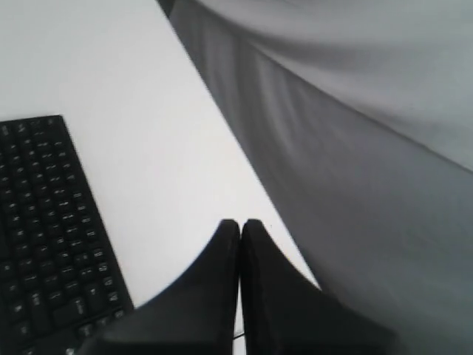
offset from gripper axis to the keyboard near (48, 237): left: 23 cm; down: 17 cm
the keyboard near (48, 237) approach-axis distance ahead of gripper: 29 cm
